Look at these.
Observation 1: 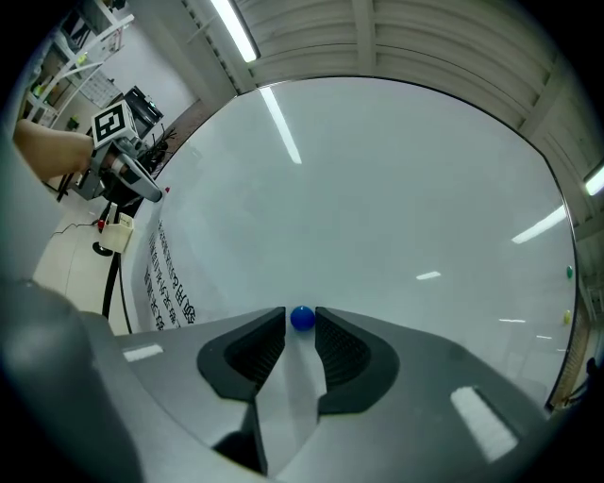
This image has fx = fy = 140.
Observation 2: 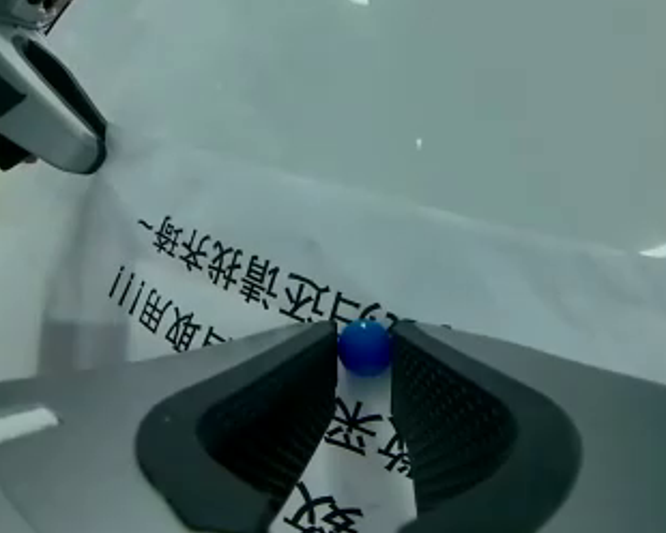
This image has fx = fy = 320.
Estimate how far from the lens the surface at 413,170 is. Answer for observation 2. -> Roughly 11.5 cm from the viewpoint.
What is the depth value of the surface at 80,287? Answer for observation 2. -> The depth is 17.9 cm.
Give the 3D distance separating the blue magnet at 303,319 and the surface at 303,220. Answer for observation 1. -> Looks like 8.5 cm.
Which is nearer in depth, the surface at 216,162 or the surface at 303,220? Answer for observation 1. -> Pretty sure it's the surface at 303,220.
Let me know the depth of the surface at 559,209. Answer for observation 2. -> The depth is 9.5 cm.
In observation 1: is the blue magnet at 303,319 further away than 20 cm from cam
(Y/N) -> N.
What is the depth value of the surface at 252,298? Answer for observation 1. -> 11.7 cm or so.
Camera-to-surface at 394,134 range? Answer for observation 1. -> Its depth is about 14.2 cm.
